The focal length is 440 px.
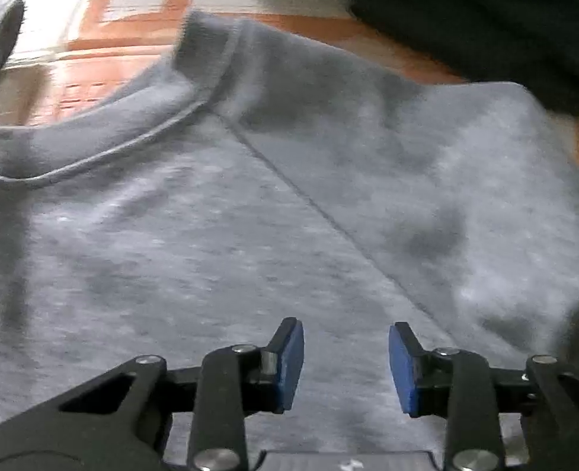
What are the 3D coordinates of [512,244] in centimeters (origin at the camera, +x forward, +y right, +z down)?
(20.0, 11.0, 0.5)

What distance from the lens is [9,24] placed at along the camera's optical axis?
0.233 meters

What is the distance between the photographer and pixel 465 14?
25.3 cm

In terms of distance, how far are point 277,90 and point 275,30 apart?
36 millimetres

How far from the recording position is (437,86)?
0.814 ft

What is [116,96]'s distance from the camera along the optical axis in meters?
0.226

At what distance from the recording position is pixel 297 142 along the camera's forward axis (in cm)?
22.5

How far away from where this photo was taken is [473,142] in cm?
23.5

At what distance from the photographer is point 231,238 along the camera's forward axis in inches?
8.07

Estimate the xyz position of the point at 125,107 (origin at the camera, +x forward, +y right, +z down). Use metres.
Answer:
(0.223, -0.091, -0.068)

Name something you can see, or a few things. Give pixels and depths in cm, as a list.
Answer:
- grey sweatshirt [230,232]: 20.6 cm

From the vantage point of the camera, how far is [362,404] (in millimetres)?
181

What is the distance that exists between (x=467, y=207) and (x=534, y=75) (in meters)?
0.132

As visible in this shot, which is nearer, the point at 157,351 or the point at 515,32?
the point at 157,351

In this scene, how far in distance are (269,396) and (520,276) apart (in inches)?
5.87

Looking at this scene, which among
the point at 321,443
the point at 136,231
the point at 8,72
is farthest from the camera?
the point at 8,72

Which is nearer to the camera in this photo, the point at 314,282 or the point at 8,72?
the point at 314,282

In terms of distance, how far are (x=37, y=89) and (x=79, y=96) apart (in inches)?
1.37
